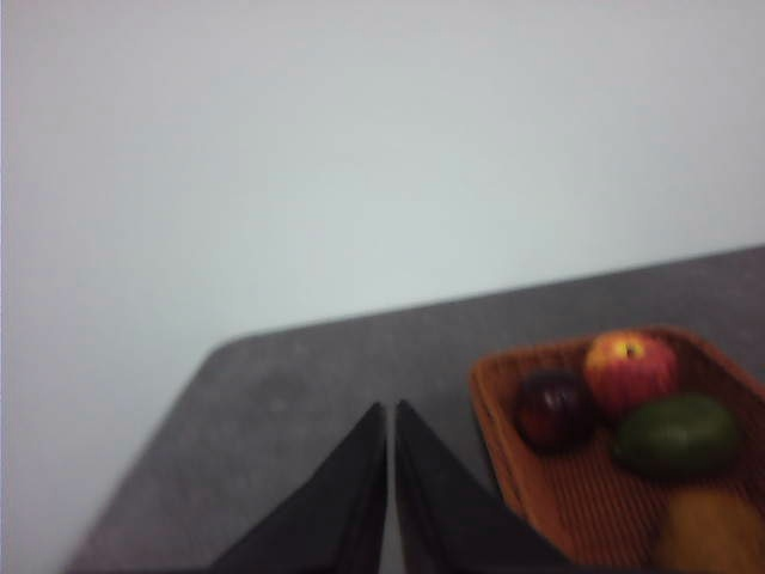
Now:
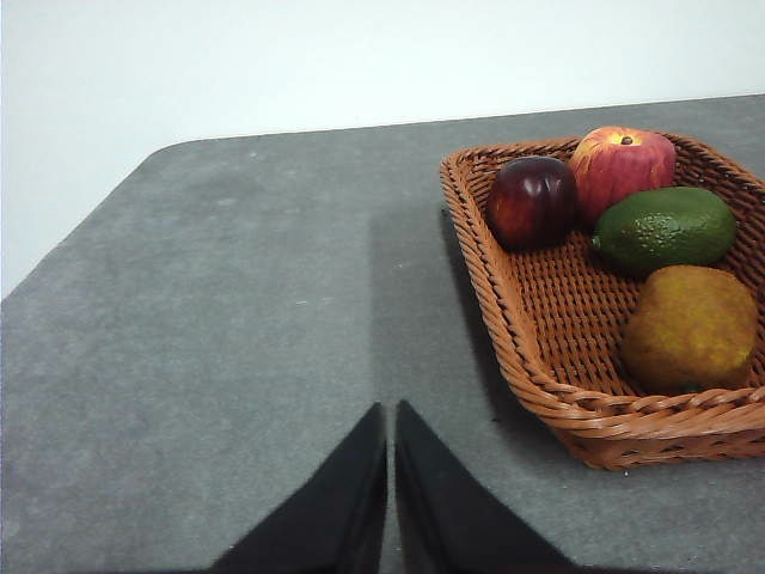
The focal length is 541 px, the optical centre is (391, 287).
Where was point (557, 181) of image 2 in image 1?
[574, 393]
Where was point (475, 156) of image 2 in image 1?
[498, 363]
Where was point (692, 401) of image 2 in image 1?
out of view
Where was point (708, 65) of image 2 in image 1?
[702, 228]
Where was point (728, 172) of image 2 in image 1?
[729, 377]
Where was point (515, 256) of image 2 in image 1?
[547, 458]
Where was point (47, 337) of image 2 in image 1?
out of view
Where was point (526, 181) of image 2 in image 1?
[546, 394]
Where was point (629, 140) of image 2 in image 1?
[632, 349]
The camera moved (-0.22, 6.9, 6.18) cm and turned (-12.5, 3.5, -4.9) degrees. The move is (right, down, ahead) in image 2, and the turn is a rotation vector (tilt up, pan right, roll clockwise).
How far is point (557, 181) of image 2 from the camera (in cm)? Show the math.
In image 1: (574, 393)
Lens distortion: small
With the camera's turn undone = (574, 393) rotated by (12.5, -3.5, 4.9) degrees = (530, 286)
Disparity in y = 286 - 181 = 105 px
Pixels from centre = 286 - 287 = -1 px
Depth = (focal length * move down - pixels from centre * move ahead) / disparity = (541 * 6.9 - (-1) * 6.18) / 105 = (3732.9 - (-6.18)) / 105 = 3739.08 / 105 = 35.6 cm
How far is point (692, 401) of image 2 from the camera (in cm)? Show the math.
In image 1: out of view, so can't triangulate
Depth by eye: about 19.4 cm
